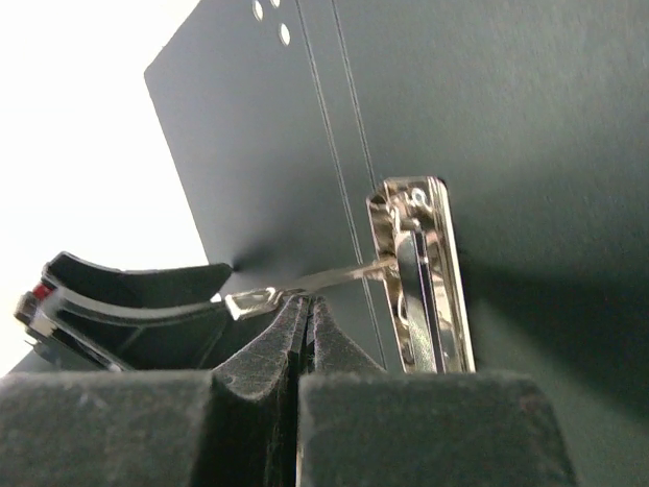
### Find the distance between the spot at pixel <577, 361> and the camera.
Approx. 11.5 centimeters.

### From where this photo was taken, how far away is the spot at pixel <299, 136>?
Approx. 18.5 centimeters.

### Which is the more distant of the spot at pixel <62, 49> and the spot at pixel <197, 267>?
The spot at pixel <62, 49>.

